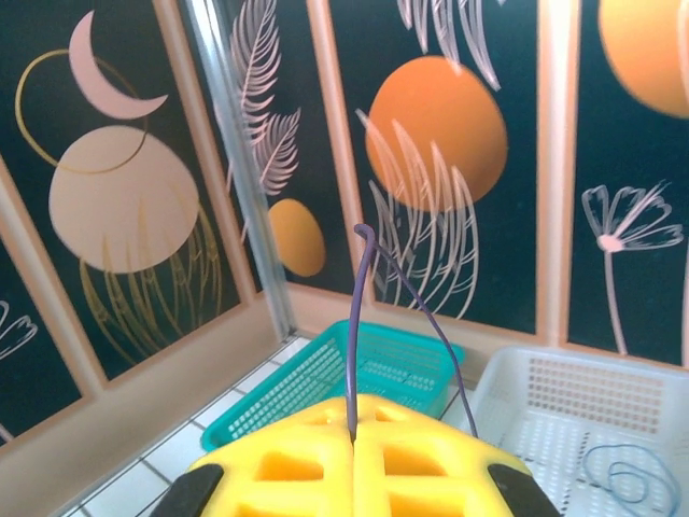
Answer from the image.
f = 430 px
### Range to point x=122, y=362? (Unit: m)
0.766 m

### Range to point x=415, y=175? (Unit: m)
0.679 m

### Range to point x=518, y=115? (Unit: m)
0.547 m

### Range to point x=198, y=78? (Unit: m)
0.816 m

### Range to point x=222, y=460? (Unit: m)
0.065 m

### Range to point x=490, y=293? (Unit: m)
0.681 m

